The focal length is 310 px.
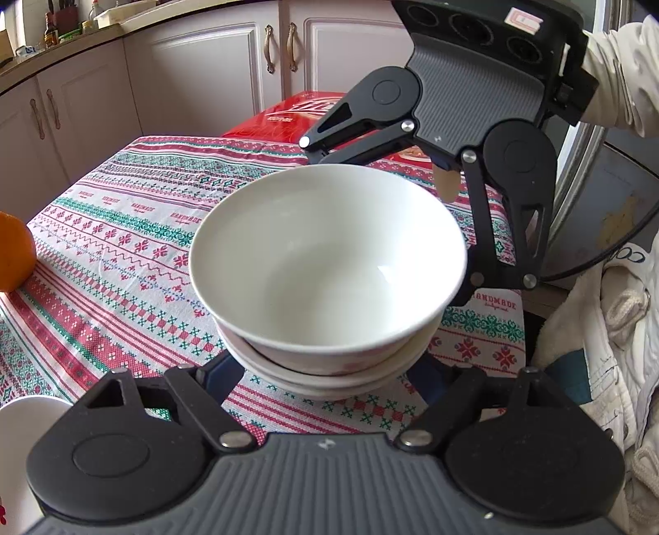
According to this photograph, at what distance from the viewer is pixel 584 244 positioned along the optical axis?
0.52m

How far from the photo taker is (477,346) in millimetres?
188

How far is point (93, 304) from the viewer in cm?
20.3

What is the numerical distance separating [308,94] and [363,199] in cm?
58.6

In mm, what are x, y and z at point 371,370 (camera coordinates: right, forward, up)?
(16, 103, -33)

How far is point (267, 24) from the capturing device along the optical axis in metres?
0.59

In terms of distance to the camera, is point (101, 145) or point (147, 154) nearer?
point (147, 154)

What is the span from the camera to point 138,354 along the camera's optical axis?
0.18 metres

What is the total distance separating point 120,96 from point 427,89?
1.17m

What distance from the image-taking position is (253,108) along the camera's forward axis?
0.80 metres

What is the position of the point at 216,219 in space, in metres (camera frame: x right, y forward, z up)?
(-0.051, 0.136, 0.027)

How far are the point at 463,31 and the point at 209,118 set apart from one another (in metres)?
0.97

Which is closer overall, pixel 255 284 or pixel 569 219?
pixel 255 284

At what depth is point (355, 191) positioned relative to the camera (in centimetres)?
15.8

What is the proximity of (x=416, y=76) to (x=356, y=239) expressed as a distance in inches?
4.23

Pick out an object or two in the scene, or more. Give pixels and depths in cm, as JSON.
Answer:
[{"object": "patterned tablecloth", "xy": [124, 255], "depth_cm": 24.3}, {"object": "red box", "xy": [288, 119], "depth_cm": 47.9}, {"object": "white bowl", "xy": [328, 264], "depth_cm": 16.4}]

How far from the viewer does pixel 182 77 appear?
76.2 cm

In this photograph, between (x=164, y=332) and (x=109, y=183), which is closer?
(x=164, y=332)
